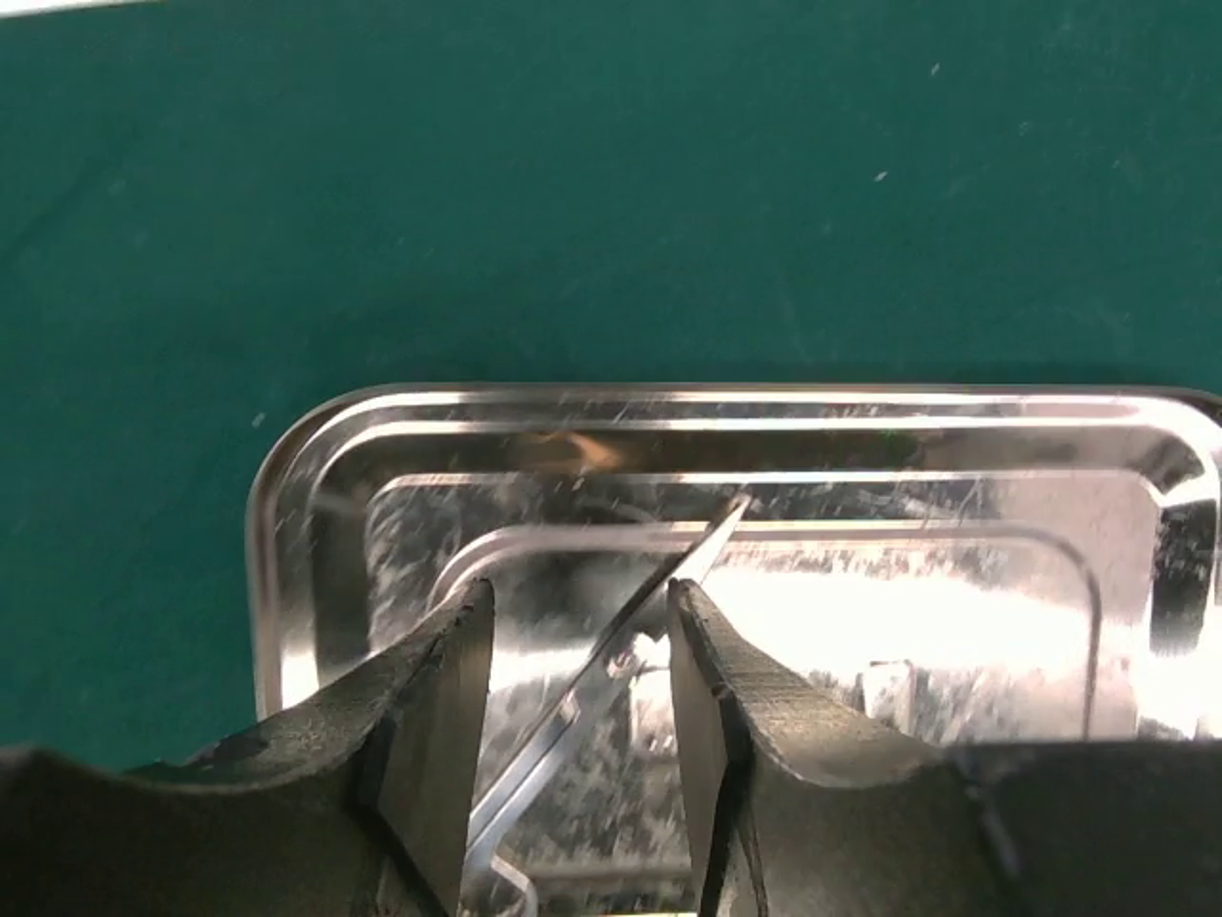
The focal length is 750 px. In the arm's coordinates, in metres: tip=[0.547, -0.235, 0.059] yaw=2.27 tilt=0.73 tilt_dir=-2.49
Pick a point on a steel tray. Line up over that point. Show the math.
Steel tray: pixel (986, 564)
Spot straight below the gripper: (582, 553)
Error right in the picture ≈ 0.101 m
Error up in the picture ≈ -0.004 m
Picture right, in the arm's axes = (cos(yaw), sin(yaw)) = (cos(2.27), sin(2.27)) = (-0.644, 0.765)
Picture up, in the arm's axes = (-sin(yaw), cos(yaw)) = (-0.765, -0.644)
Move = error right × picture right + error up × picture up = 0.101 × (-0.644, 0.765) + (-0.004) × (-0.765, -0.644) = (-0.062, 0.080) m
New position = tip + move = (0.547, -0.235) + (-0.062, 0.080) = (0.485, -0.155) m
Length of the move = √((-0.062)² + 0.080²) = 0.101 m
Already lined up (within 0.02 m)? 0.101 ≥ 0.02, so no
